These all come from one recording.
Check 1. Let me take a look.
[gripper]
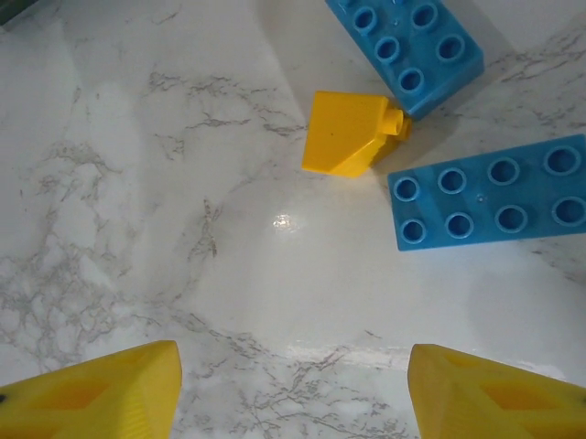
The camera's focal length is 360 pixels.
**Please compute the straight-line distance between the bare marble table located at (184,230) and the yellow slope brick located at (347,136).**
13 cm

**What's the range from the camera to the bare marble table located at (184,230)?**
22 cm

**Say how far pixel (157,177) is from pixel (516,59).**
20 cm

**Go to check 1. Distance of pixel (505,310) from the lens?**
14 cm

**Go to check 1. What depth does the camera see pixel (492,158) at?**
12 cm

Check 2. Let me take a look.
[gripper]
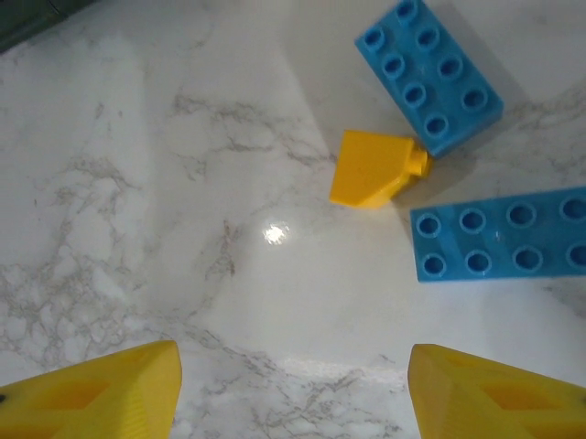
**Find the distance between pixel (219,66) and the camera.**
22 cm

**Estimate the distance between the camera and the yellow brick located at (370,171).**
15 cm

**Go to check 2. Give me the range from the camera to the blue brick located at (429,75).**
14 cm

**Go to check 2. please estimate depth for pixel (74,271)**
30 cm

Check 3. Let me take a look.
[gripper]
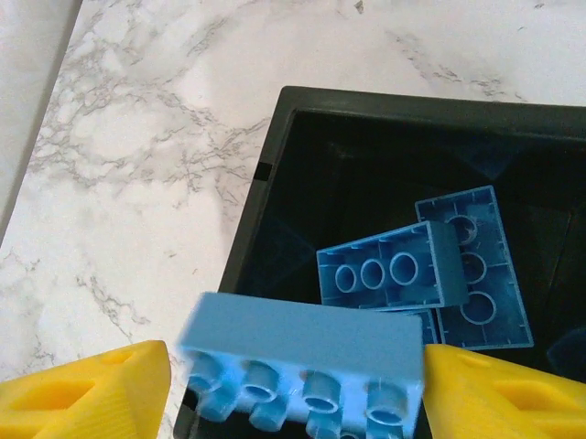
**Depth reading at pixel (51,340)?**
31 cm

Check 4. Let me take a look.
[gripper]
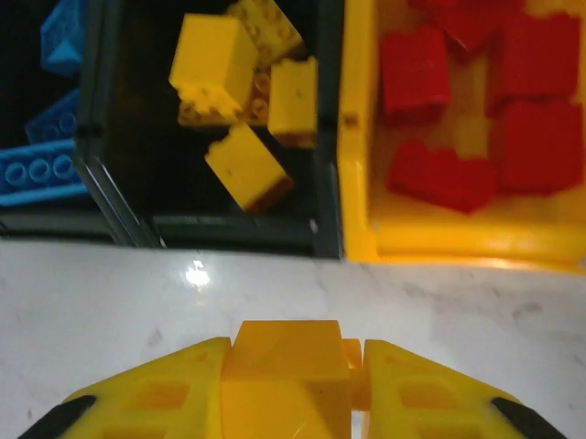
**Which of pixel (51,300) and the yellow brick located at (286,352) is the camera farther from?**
Pixel (51,300)

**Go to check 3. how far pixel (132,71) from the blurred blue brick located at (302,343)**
33 cm

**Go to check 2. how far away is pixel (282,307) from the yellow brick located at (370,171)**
10 cm

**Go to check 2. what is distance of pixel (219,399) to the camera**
23 cm

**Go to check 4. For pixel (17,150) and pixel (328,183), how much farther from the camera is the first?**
7 cm

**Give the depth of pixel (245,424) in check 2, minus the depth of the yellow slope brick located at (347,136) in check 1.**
8 cm

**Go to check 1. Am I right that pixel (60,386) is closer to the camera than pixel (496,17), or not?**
Yes

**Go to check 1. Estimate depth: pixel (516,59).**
13 cm

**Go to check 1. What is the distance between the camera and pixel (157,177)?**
23 cm

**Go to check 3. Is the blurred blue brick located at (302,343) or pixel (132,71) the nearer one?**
The blurred blue brick located at (302,343)

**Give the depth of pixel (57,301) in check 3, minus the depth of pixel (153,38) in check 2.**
6 cm

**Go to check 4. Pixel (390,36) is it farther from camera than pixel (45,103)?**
No

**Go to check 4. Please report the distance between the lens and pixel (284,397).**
8 cm

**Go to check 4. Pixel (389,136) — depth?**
21 cm

